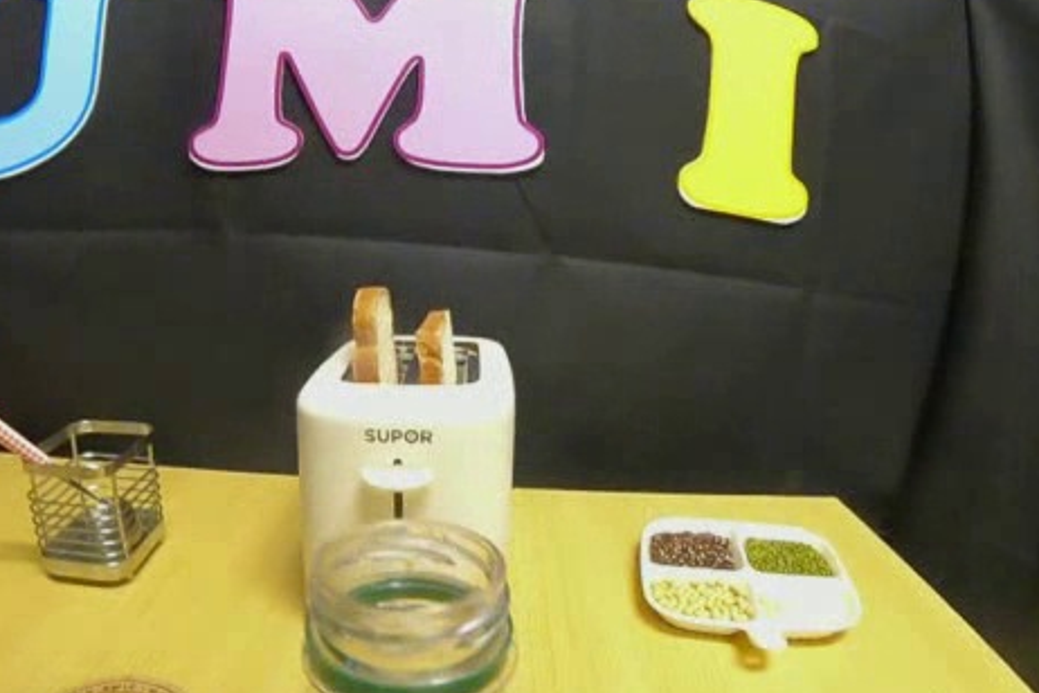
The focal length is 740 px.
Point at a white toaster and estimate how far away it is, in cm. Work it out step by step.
Location: (401, 442)
Endpoints: (300, 454), (511, 445)
Apparent size = √((511 − 300)² + (454 − 445)²) = 211 px
Real size ≈ 11.0 cm
Distance = focal length × real size ÷ apparent size = 740 × 11.0 ÷ 211 = 38.6 cm
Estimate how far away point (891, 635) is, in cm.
38.7
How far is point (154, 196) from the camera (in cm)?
65.3
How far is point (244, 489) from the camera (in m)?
0.644
